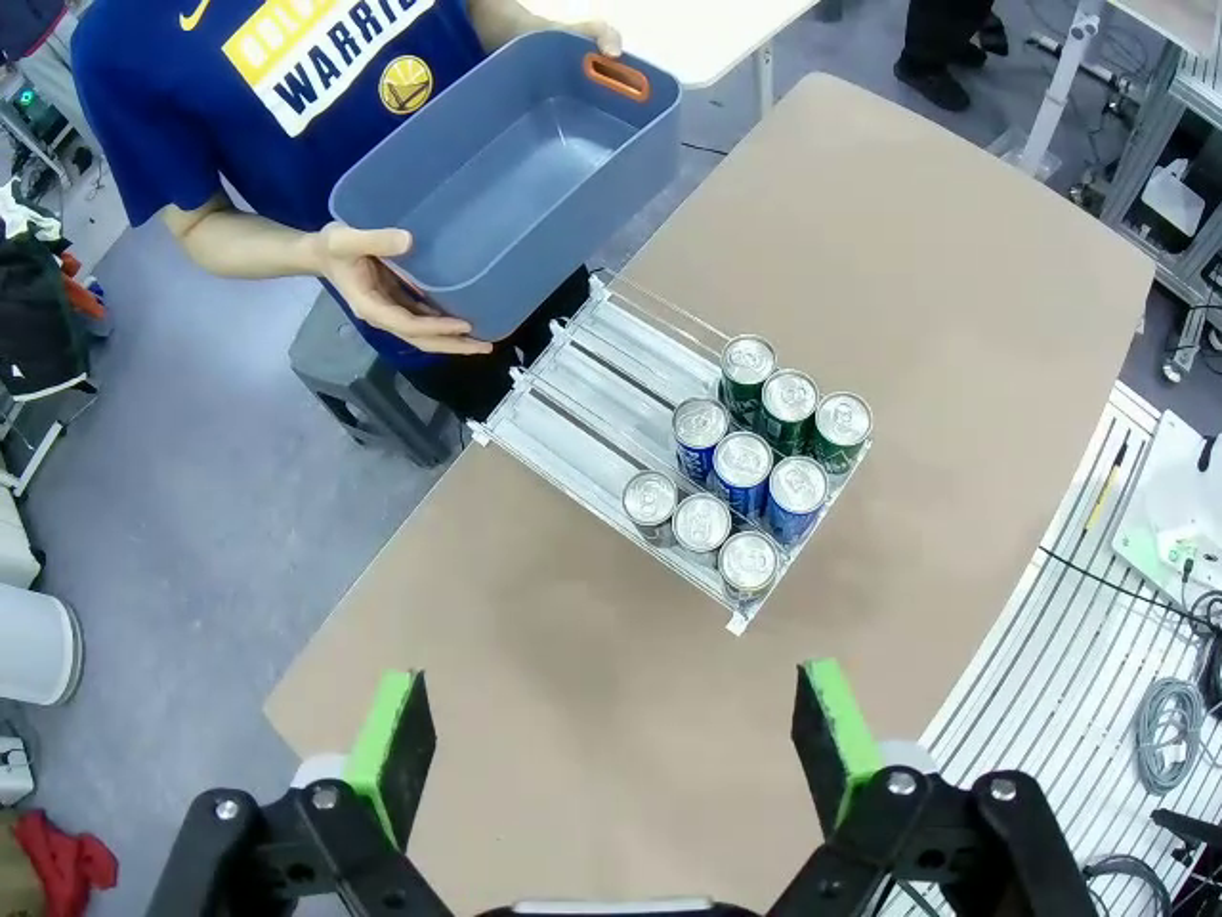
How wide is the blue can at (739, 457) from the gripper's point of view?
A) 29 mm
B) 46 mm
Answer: B
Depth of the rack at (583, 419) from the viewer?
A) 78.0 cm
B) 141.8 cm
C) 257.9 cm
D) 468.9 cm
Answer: A
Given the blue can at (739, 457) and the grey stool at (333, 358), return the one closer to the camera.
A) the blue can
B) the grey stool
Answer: A
